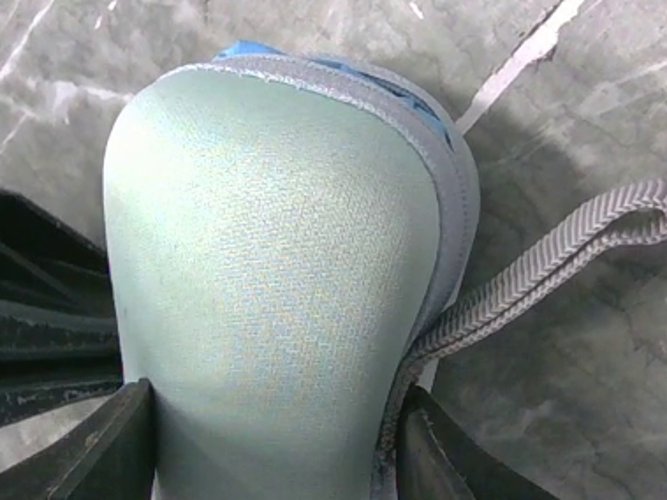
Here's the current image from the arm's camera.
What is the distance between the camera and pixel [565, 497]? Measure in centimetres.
15.4
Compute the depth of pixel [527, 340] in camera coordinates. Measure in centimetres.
15.5
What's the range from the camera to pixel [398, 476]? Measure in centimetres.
12.3
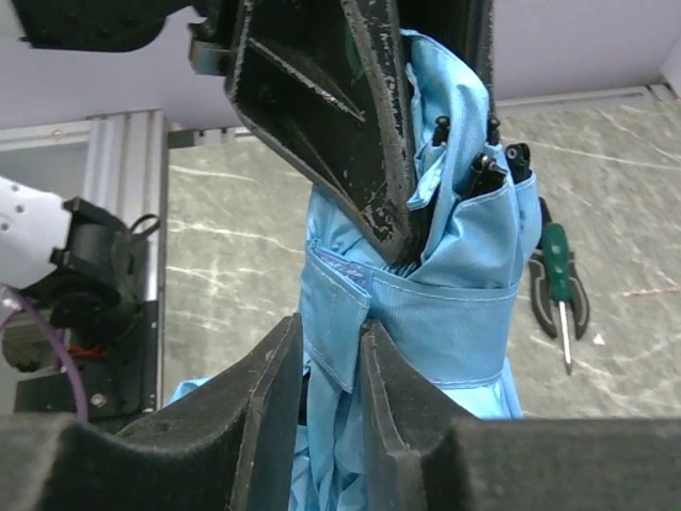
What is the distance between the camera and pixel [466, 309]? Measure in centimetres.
13.7
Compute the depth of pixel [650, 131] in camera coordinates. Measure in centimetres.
69.4
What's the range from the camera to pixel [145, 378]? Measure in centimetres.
50.3
